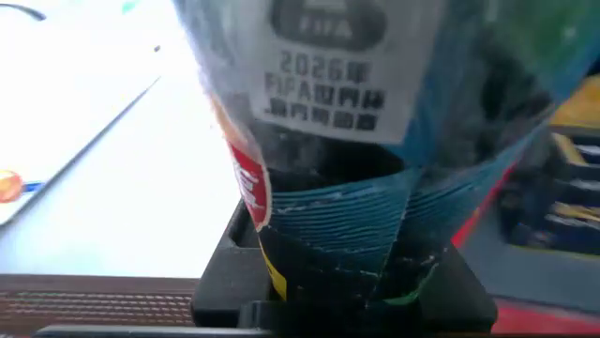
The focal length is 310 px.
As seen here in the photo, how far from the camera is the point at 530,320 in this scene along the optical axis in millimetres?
247

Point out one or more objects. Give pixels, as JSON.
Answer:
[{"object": "can", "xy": [356, 141]}]

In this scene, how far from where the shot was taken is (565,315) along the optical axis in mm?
240
